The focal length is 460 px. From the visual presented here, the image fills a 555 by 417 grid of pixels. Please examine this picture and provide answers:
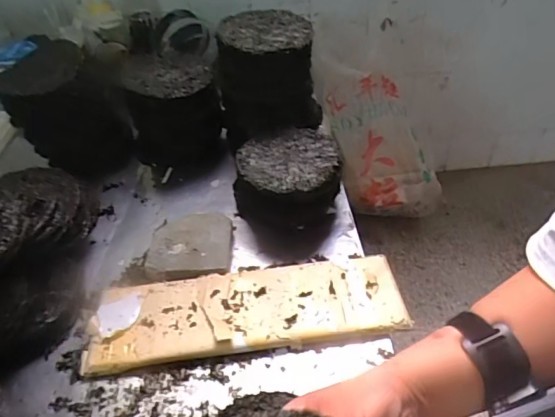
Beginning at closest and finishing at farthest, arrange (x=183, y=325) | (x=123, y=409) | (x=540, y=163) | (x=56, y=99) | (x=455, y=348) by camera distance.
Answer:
1. (x=455, y=348)
2. (x=123, y=409)
3. (x=183, y=325)
4. (x=56, y=99)
5. (x=540, y=163)

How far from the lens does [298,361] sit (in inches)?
27.83

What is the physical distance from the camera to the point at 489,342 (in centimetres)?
32.8

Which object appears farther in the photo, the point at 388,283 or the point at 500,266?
the point at 500,266

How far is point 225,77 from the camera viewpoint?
3.007 ft

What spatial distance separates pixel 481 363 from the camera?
327 millimetres

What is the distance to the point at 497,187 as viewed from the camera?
191.1 cm

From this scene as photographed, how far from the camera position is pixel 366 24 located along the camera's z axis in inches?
53.40

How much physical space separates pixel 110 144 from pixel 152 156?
0.10 meters

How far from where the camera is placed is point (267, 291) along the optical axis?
2.581 ft

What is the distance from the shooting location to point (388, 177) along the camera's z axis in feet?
5.26

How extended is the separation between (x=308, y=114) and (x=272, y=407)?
0.66 m

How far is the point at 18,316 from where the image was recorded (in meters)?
0.71

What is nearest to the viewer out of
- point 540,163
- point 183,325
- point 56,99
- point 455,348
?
point 455,348

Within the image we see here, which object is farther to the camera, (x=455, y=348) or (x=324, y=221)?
(x=324, y=221)

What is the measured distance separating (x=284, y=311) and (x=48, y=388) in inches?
14.72

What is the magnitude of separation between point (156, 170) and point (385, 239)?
37.29 inches

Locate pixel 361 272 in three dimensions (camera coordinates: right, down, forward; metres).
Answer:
(0.146, 0.111, 0.808)

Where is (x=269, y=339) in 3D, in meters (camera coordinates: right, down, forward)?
(-0.012, 0.203, 0.718)

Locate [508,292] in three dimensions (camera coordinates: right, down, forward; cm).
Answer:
(17.7, 6.4, 35.5)

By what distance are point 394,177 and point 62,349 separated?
1.18 m

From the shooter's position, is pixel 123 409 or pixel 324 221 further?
pixel 324 221

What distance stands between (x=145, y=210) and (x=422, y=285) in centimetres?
104.4
